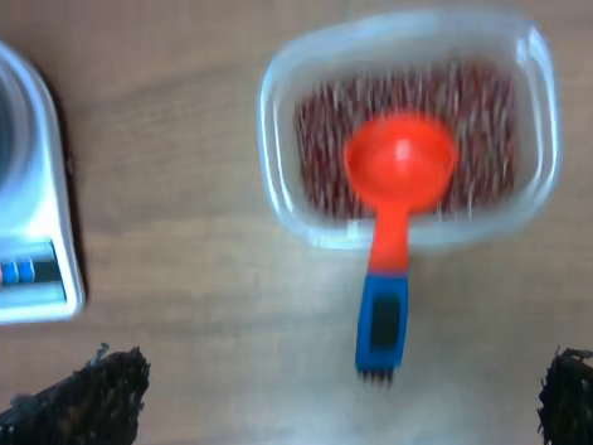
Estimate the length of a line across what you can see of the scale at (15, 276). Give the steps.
Actual size ≈ 20.6 cm
Edge pixels: (16, 54), (16, 322)
Apparent size = 322 - 54 = 268 px
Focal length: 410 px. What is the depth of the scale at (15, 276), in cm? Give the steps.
Depth = focal length * actual size / apparent size = 410 * 20.6 / 268 = 31.5 cm
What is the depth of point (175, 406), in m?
0.322
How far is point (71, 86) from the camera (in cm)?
32.3
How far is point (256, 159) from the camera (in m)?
0.305
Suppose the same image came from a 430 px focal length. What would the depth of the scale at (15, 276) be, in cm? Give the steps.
Depth = focal length * actual size / apparent size = 430 * 20.6 / 268 = 33.1 cm
